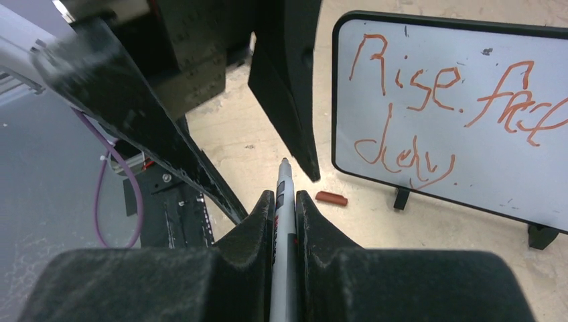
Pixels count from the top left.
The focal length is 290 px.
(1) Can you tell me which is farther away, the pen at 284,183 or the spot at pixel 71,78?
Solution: the pen at 284,183
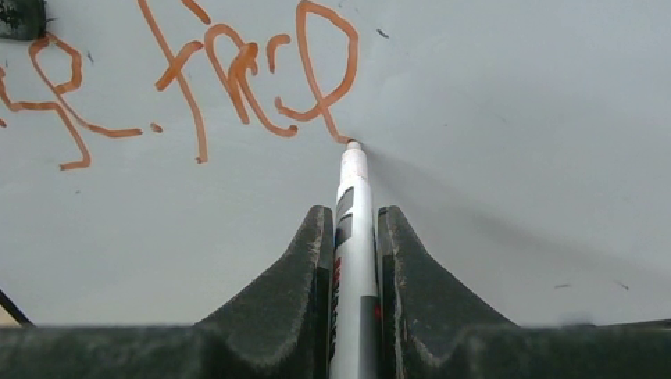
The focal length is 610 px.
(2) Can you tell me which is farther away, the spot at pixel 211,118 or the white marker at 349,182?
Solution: the spot at pixel 211,118
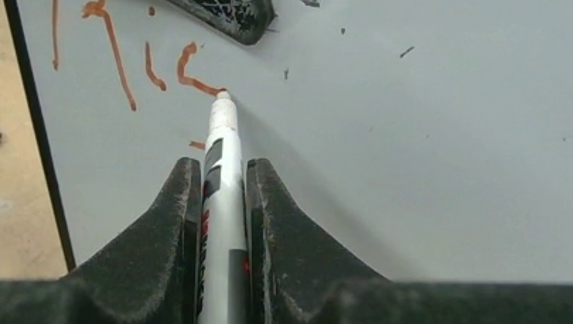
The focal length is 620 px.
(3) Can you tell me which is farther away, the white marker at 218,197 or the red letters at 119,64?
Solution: the red letters
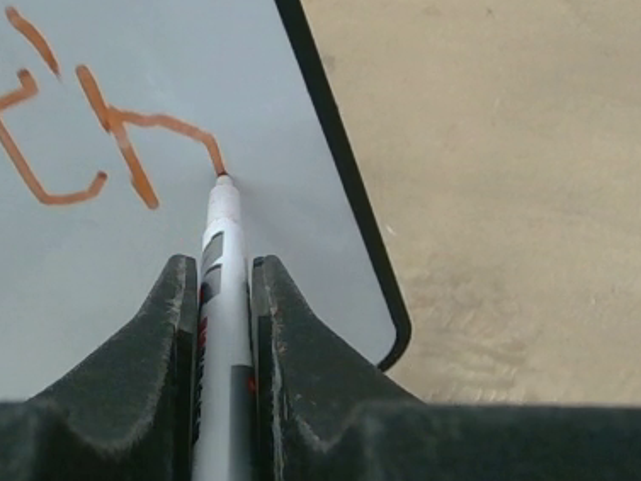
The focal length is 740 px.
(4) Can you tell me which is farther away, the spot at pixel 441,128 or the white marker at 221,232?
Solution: the spot at pixel 441,128
